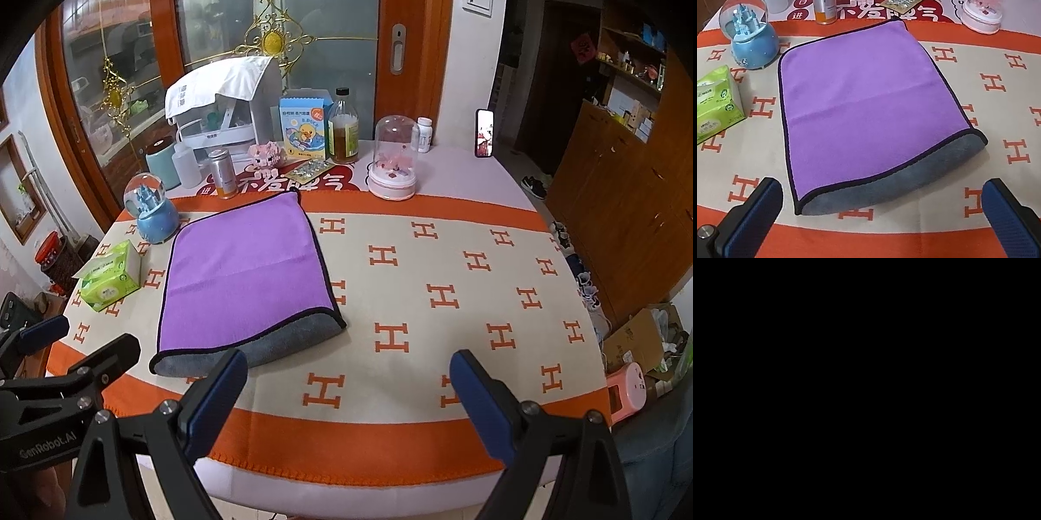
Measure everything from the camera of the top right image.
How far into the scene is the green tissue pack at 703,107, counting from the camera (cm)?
approximately 31.8 cm
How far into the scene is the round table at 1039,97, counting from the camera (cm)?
approximately 42.8 cm
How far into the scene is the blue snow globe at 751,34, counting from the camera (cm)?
approximately 39.5 cm
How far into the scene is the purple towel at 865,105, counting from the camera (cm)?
approximately 39.8 cm
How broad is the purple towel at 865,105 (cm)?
approximately 29.5 cm
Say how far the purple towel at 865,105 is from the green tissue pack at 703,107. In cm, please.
approximately 27.3 cm
